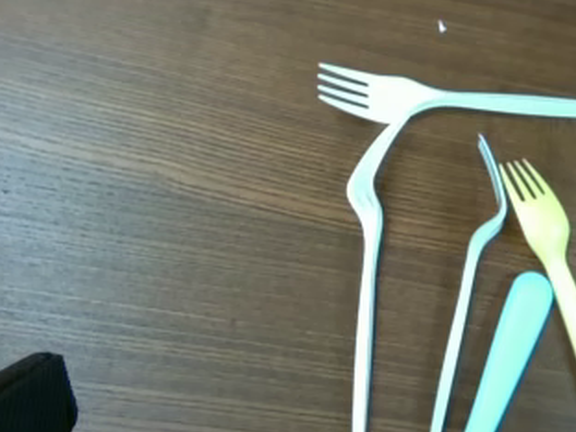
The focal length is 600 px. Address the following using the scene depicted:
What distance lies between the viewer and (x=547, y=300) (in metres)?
0.296

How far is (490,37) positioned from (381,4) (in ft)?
0.215

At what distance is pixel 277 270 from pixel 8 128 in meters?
0.151

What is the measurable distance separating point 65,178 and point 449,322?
7.94 inches

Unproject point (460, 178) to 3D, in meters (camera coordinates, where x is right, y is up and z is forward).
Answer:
(0.092, 0.020, 0.310)

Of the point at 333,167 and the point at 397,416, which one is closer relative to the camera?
the point at 397,416

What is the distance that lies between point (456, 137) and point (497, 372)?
0.401 ft

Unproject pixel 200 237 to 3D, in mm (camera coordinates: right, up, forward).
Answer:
(-42, -10, 302)

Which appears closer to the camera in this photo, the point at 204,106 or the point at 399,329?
the point at 399,329

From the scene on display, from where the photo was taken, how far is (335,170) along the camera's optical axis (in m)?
0.310

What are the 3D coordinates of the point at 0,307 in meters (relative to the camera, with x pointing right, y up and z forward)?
(-0.130, -0.041, 0.294)

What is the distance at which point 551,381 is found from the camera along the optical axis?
0.291 m

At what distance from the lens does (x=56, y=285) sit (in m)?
0.297

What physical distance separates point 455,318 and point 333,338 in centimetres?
6.2

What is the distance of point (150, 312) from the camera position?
295 millimetres

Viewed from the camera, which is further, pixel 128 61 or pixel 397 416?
pixel 128 61

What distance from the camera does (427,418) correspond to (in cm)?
28.7

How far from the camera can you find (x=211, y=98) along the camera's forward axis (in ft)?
1.037

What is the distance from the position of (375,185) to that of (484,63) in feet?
0.319

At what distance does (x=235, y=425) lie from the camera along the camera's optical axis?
0.937 feet

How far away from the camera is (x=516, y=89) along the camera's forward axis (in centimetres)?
32.1
